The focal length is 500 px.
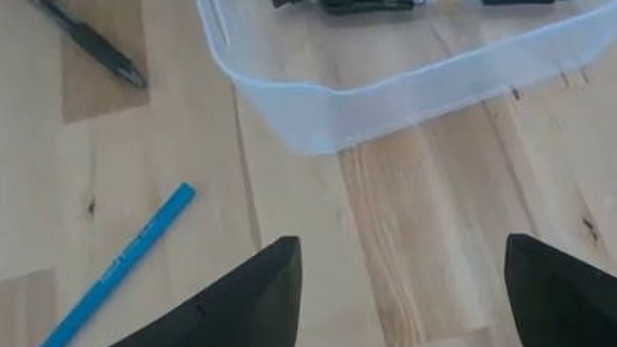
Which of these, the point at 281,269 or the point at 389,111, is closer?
the point at 281,269

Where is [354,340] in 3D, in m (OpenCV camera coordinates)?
(0.020, 0.070, 0.211)

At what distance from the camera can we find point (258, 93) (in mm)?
174

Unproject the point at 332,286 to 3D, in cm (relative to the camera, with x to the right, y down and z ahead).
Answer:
(1.1, 4.9, 22.0)

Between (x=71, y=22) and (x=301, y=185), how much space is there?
158mm

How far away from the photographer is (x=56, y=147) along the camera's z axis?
0.262 m

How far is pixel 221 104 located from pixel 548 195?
0.542 feet

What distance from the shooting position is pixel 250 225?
234 mm

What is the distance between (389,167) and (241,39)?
4.22 inches

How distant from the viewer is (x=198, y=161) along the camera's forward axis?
0.250 meters

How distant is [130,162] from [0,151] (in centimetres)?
6.9

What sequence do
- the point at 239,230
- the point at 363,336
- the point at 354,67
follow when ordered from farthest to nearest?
the point at 354,67 → the point at 239,230 → the point at 363,336

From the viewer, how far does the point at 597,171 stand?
0.222 m

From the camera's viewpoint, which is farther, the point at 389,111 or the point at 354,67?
the point at 354,67

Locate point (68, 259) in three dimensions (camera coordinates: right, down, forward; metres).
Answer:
(-0.109, 0.040, 0.240)

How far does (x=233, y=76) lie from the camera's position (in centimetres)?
16.8

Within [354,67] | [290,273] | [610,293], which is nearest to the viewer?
[610,293]

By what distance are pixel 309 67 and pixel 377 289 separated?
0.118m

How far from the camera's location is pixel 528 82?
240 mm

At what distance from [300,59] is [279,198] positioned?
2.99 inches

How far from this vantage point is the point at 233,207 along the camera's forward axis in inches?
9.40

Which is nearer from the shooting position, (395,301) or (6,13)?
(395,301)

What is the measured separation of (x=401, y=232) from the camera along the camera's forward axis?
0.736ft
